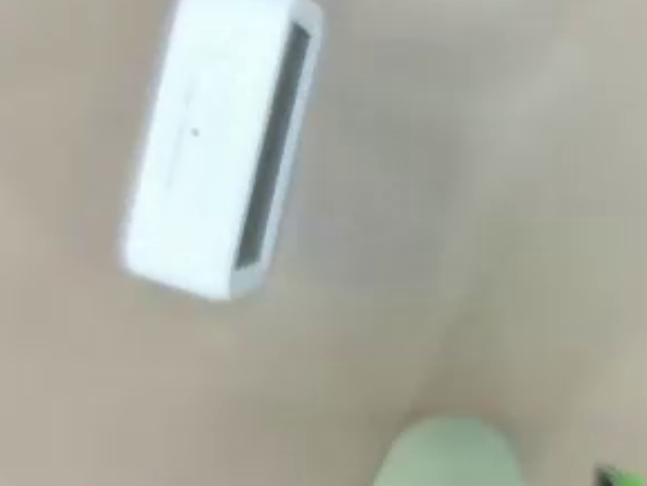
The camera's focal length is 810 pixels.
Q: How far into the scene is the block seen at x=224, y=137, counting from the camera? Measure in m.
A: roughly 0.325 m
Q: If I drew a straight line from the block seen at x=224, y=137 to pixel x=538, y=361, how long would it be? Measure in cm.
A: roughly 18.4 cm
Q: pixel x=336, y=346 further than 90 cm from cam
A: no
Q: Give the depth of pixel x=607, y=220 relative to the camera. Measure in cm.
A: roughly 37.0 cm
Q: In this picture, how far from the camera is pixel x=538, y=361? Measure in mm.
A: roughly 381 mm
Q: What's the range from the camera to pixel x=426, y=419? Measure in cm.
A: roughly 39.2 cm
